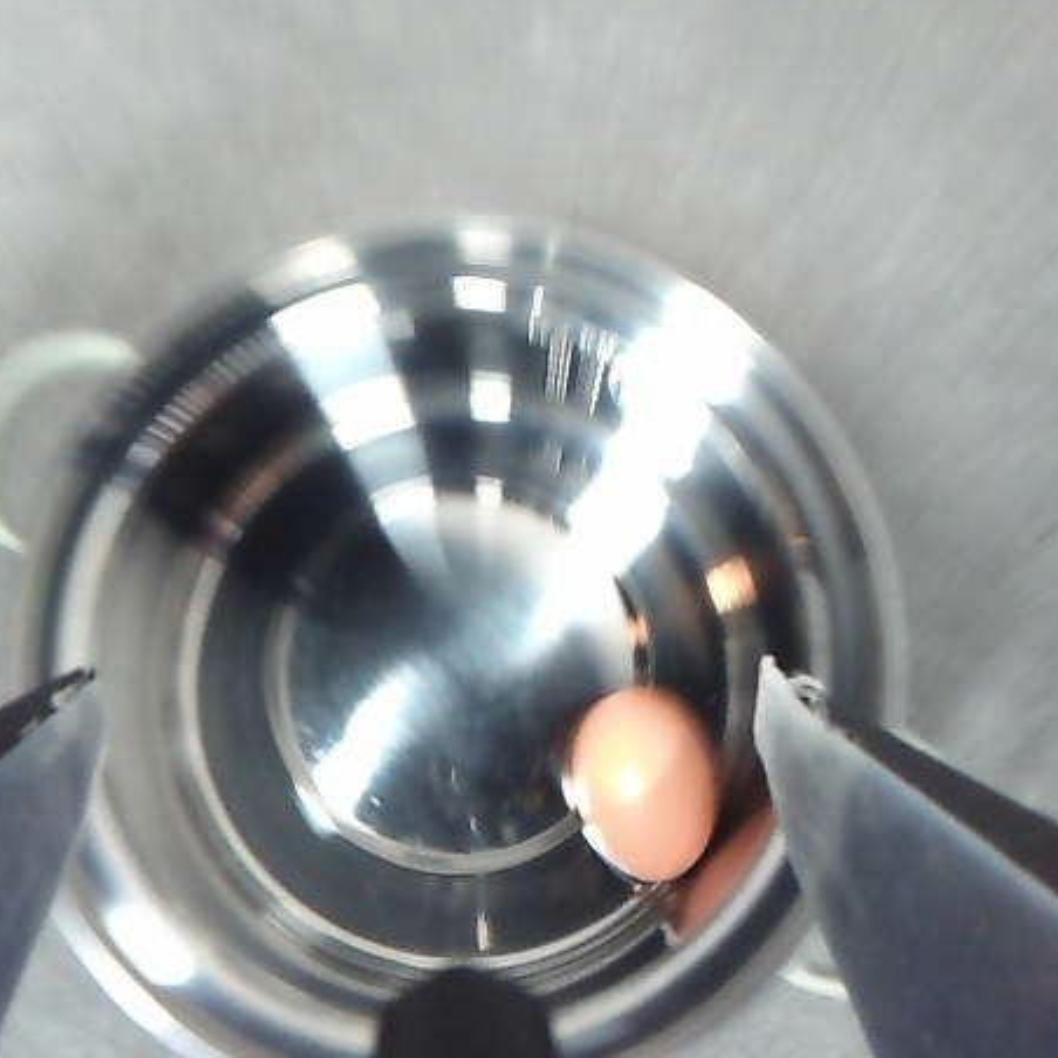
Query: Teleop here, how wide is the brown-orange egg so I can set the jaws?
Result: Roughly 45 mm
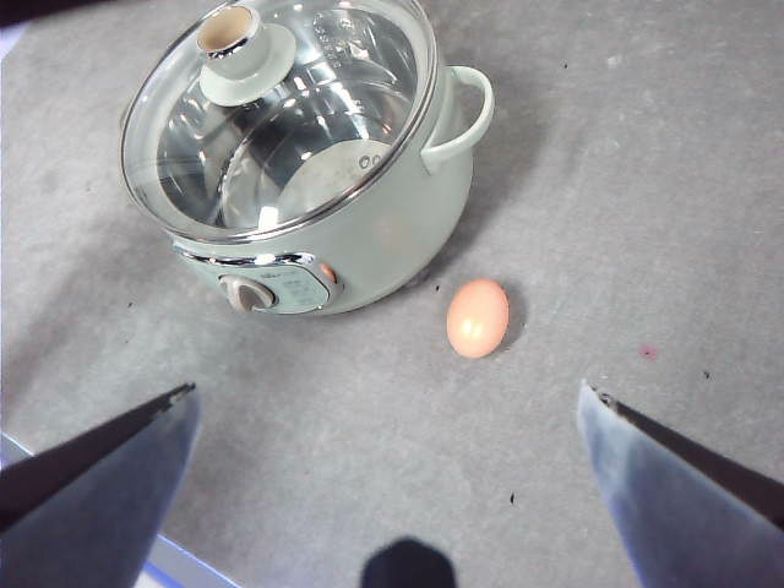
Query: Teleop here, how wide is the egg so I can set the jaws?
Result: Roughly 43 mm
